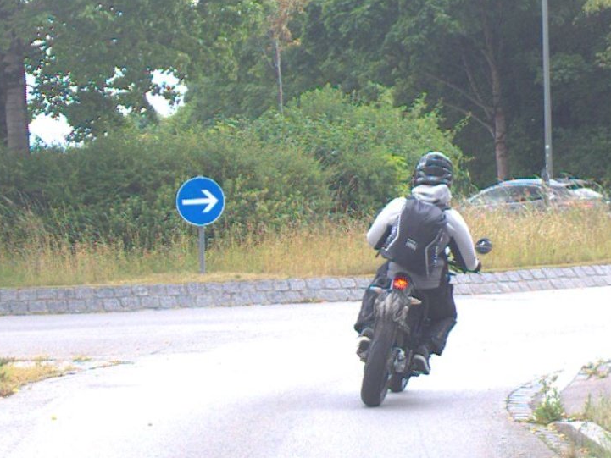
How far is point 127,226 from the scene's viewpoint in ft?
124

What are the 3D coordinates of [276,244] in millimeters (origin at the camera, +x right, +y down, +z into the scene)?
(-365, 192, 36625)

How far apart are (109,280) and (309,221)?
4728 mm

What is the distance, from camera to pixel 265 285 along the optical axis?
114 ft

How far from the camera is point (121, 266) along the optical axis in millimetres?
36197

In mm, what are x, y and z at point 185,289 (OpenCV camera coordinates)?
(-1416, 715, 34096)

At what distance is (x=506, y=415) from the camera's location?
62.7ft

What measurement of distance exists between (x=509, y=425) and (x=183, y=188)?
67.1 ft

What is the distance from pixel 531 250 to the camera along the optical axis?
37.6m

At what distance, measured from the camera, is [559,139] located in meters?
69.0

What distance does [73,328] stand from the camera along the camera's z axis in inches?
1246

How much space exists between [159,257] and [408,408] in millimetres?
17274

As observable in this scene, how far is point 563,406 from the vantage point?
2025 cm

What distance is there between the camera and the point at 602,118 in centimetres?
6739

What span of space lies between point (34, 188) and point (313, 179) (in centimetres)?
387

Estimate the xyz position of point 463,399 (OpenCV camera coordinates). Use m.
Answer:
(1.16, 1.23, 21.18)
